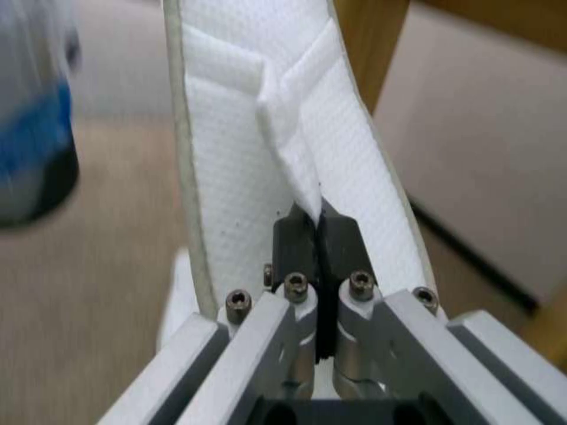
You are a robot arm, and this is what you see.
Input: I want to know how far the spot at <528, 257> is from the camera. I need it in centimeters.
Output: 93.5 centimetres
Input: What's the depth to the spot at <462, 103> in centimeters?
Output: 104.2 centimetres
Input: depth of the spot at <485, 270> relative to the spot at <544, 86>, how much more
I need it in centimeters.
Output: 13.7 centimetres
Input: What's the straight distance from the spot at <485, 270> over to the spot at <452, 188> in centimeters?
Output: 25.3 centimetres
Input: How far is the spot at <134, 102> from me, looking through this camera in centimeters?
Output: 120.4 centimetres
